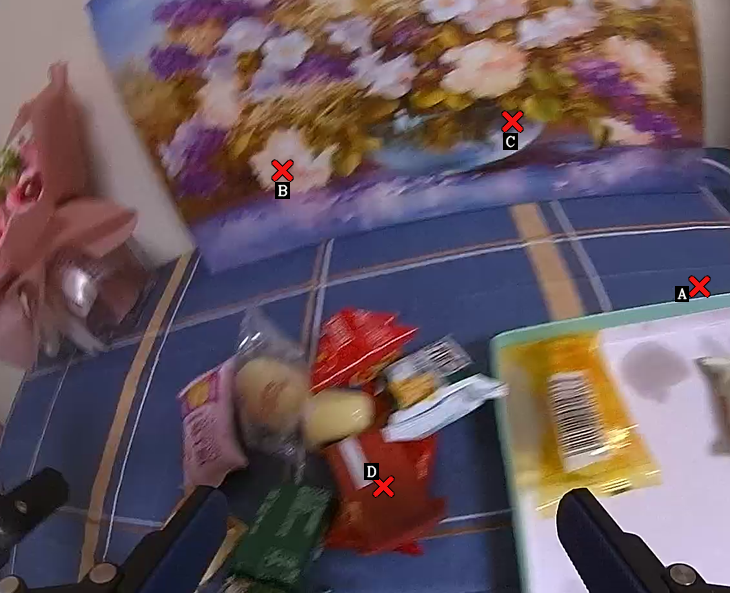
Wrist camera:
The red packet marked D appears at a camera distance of 187 mm.
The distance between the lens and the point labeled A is 241 mm.
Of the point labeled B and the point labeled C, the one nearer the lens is the point labeled C.
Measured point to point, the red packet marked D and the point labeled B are 312 mm apart.
